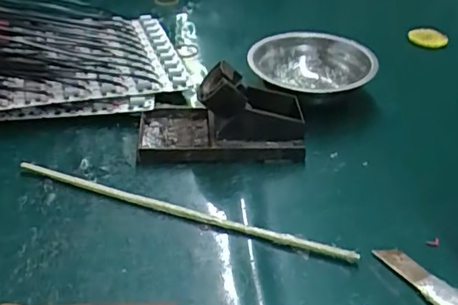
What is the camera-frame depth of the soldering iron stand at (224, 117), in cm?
46.1
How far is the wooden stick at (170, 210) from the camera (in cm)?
39.8
